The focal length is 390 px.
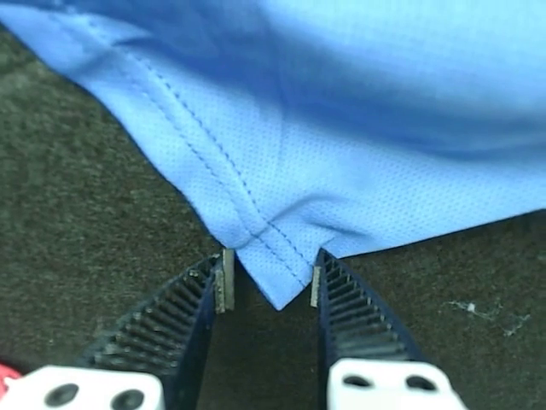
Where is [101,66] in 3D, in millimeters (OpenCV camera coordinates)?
(-41, -34, 99)

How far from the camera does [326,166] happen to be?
0.110 metres

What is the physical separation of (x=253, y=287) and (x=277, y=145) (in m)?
0.049

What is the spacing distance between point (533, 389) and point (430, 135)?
0.385ft

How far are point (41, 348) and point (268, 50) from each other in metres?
0.127

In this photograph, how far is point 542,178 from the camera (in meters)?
0.107

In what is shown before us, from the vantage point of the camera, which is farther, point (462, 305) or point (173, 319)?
point (462, 305)

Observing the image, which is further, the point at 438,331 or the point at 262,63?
the point at 438,331

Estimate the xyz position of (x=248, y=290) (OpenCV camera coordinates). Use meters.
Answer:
(-0.005, 0.031, 0.130)

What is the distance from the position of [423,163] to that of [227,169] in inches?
2.16

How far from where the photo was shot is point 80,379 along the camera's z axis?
73 mm

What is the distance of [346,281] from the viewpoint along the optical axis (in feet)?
0.351

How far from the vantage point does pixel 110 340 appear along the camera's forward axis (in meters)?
0.087

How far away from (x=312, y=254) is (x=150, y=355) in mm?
56

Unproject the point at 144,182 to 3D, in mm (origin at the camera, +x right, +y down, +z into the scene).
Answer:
(-36, -5, 117)

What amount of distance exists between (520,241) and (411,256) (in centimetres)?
3.5

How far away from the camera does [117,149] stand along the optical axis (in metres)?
0.113

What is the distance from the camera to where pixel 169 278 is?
0.422 feet

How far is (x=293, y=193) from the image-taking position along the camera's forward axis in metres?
0.111

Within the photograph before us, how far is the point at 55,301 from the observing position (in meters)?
0.131
